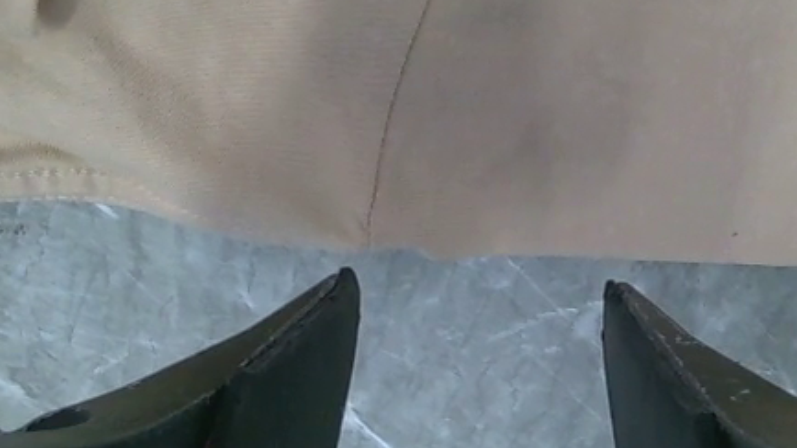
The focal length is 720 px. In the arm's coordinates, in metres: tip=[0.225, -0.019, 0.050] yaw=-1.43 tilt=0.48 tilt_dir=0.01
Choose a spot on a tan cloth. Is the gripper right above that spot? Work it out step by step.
Tan cloth: at (764, 13)
Spot straight below the gripper: (476, 208)
Gap right in the picture ≈ 0.071 m
Gap up in the picture ≈ 0.051 m
Picture right, in the arm's axes = (cos(yaw), sin(yaw)) = (cos(-1.43), sin(-1.43)) = (0.140, -0.990)
Picture up, in the arm's axes = (-sin(yaw), cos(yaw)) = (0.990, 0.140)
Move = gap right × picture right + gap up × picture up = 0.071 × (0.140, -0.990) + 0.051 × (0.990, 0.140) = (0.060, -0.063) m
New position = tip + move = (0.225, -0.019) + (0.060, -0.063) = (0.285, -0.082) m
Distance to move = √(0.060² + (-0.063)²) = 0.087 m
Lined up (within 0.02 m)? 0.087 ≥ 0.02, so no
